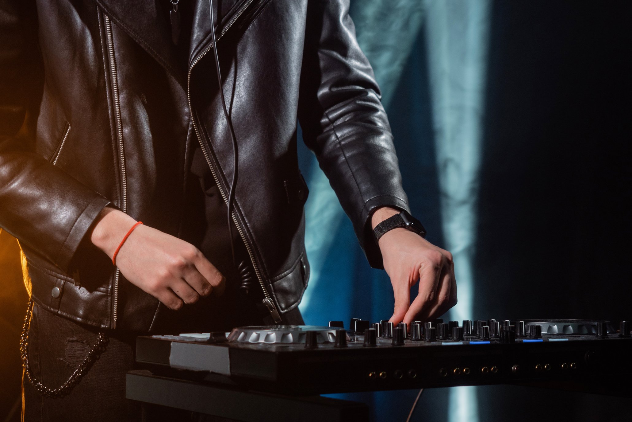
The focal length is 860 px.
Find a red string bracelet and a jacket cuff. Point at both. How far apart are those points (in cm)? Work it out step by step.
Red string bracelet: at (124, 241), depth ≈ 91.0 cm
Jacket cuff: at (79, 231), depth ≈ 92.4 cm
Difference across the image ≈ 5.2 cm
Depth difference = 92.4 − 91.0 = 1.4 cm
Straight-line distance = √(difference across the image² + depth difference²) = √(5.2² + 1.4²) = 5.4 cm
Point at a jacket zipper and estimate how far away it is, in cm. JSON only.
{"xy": [120, 141], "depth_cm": 99.0}
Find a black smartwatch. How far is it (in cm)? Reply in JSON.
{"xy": [398, 223], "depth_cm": 103.5}
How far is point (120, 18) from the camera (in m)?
0.986
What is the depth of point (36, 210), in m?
0.938
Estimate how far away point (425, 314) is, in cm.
94.9
